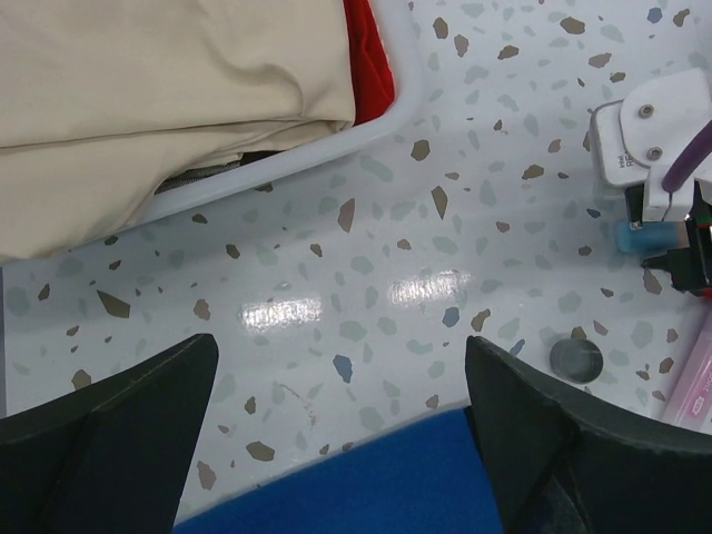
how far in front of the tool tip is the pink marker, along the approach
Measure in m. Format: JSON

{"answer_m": 0.047}

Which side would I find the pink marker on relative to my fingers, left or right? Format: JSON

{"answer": "right"}

